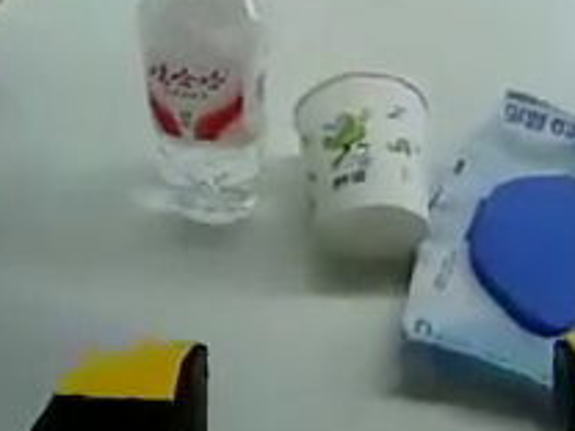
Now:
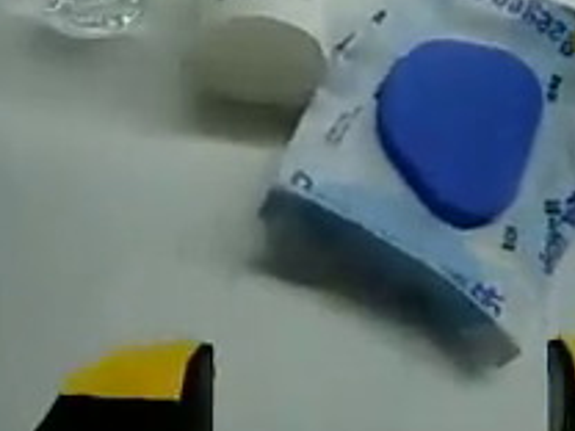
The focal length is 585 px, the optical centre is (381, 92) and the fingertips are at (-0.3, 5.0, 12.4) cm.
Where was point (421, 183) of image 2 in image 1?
[513, 306]
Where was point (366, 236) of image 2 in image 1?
[479, 363]
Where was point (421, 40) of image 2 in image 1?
[497, 181]
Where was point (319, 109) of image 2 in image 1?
[425, 261]
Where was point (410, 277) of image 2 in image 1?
[517, 389]
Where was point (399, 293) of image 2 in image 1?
[511, 403]
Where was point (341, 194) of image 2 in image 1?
[454, 332]
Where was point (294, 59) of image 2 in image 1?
[403, 231]
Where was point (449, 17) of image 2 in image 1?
[516, 155]
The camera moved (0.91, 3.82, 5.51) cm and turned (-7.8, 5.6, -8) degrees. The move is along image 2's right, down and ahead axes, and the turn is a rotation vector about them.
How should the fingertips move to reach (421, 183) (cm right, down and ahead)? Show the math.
Same point in image 1: (513, 306)
Lens distortion: too large to triangulate
Depth ~ 22.4 cm
Right of the camera = (x - centre x) * depth / focal length = (421 - 381) * 22.4 / 585 = 1.5 cm
Down from the camera = (y - centre y) * depth / focal length = (183 - 92) * 22.4 / 585 = 3.5 cm
Offset = (right, down, depth) - fingertips = (1.5, 3.5, 22.4) - (-0.3, 5.0, 12.4) = (1.8, -1.5, 10.0) cm
Would the fingertips close on that exact spot? no
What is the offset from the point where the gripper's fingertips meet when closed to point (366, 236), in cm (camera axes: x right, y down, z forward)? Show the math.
Same point in image 1: (479, 363)
Lens distortion: too large to triangulate
Depth ~ 18.5 cm
Right of the camera = (x - centre x) * depth / focal length = (366 - 381) * 18.5 / 585 = -0.5 cm
Down from the camera = (y - centre y) * depth / focal length = (236 - 92) * 18.5 / 585 = 4.6 cm
Offset = (right, down, depth) - fingertips = (-0.5, 4.6, 18.5) - (-0.3, 5.0, 12.4) = (-0.2, -0.4, 6.1) cm
Would the fingertips close on that exact spot? no
